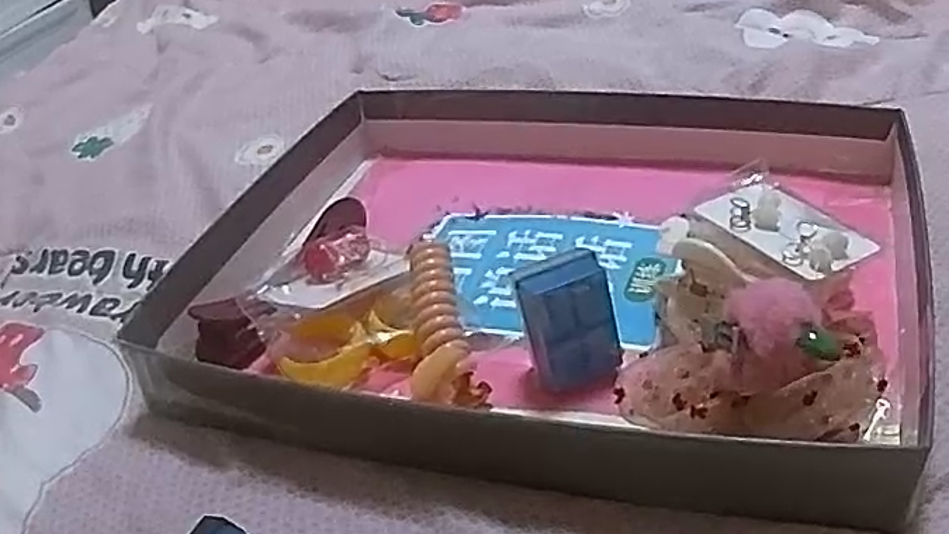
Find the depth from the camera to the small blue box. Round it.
approximately 12 inches
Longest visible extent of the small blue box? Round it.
approximately 2 inches
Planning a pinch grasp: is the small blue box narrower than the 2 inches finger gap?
yes
